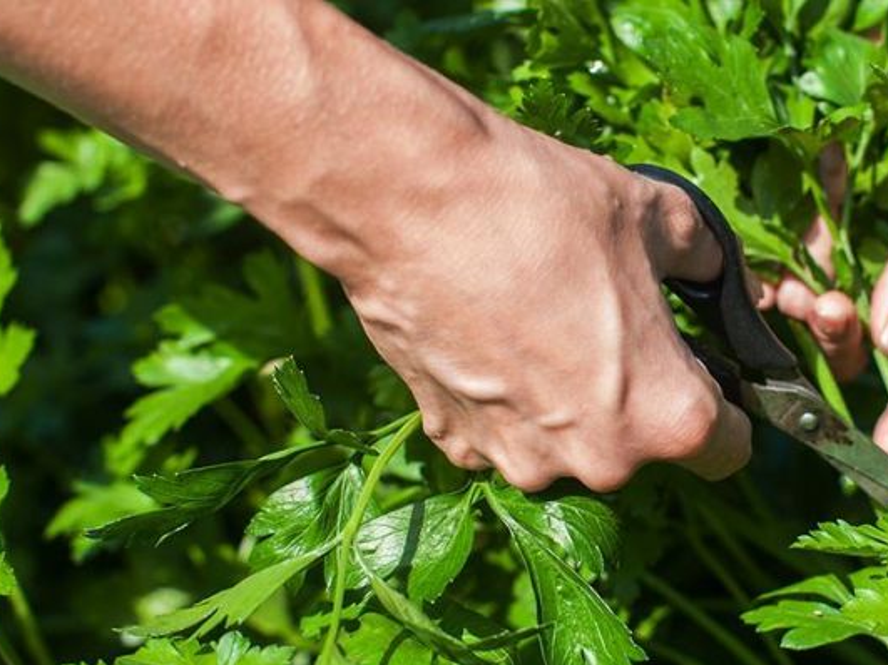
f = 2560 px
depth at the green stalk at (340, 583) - 65.7 centimetres
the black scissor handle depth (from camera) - 69.7 centimetres
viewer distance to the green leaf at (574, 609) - 67.7 centimetres
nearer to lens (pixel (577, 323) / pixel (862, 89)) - Pixel (577, 323)
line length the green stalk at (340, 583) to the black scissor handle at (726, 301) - 13.1 centimetres
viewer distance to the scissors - 70.5 centimetres
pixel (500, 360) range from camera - 63.6 centimetres
